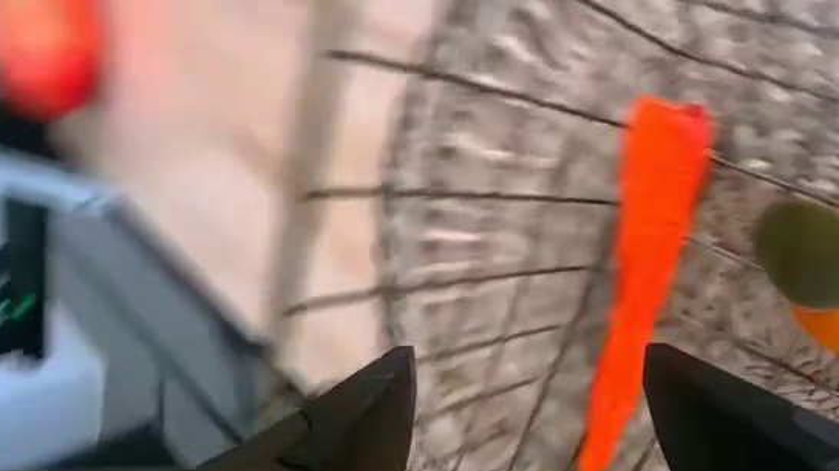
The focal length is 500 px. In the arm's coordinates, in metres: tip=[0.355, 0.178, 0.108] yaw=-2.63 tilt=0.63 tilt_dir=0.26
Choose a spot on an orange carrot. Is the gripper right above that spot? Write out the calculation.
Orange carrot: pixel (643, 271)
Spot straight below the gripper: (670, 281)
Error right in the image ≈ -0.008 m
Error up in the image ≈ 0.004 m
Image right, in the arm's axes = (cos(yaw), sin(yaw)) = (cos(-2.63), sin(-2.63)) = (-0.872, -0.490)
Image up, in the arm's axes = (-sin(yaw), cos(yaw)) = (0.490, -0.872)
Move = error right × image right + error up × image up = -0.008 × (-0.872, -0.490) + 0.004 × (0.490, -0.872) = (0.009, 0.000) m
Goal = tip + move = (0.355, 0.178) + (0.009, 0.000) = (0.364, 0.178) m
Distance to move = √(0.009² + 0.000²) = 0.009 m
Lined up (within 0.02 m)? 0.009 < 0.02, so yes
